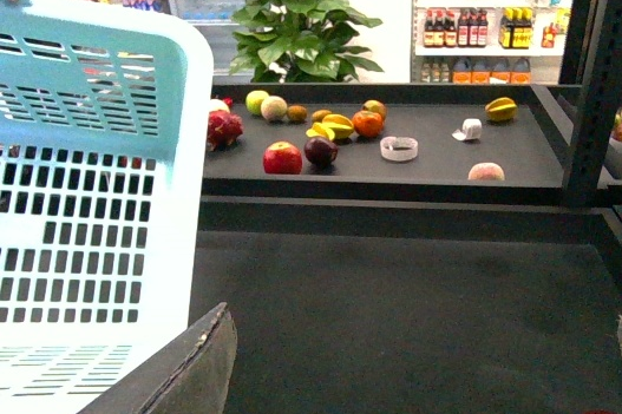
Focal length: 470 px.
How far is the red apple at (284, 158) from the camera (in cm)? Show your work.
True span ≈ 8.8 cm
Opposite edges: (263, 158), (301, 158)
Span in the image = 301 - 263 = 38 px
Distance from the camera = focal length × true span / span in the image = 470 × 8.8 / 38 = 108.8 cm
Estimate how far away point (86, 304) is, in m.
0.45
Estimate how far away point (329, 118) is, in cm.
132.2
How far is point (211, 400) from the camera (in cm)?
8.7
